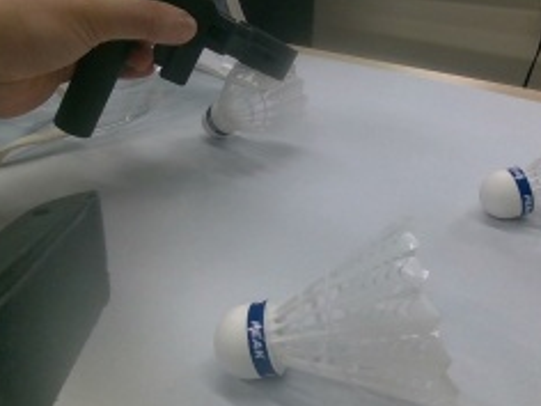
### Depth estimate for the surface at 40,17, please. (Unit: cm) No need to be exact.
23 cm

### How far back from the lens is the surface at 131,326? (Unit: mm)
208 mm

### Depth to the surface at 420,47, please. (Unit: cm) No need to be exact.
158 cm

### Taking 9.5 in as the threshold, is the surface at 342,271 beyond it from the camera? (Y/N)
N

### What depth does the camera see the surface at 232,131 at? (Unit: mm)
354 mm

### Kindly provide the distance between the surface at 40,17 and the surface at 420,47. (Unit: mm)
1534 mm

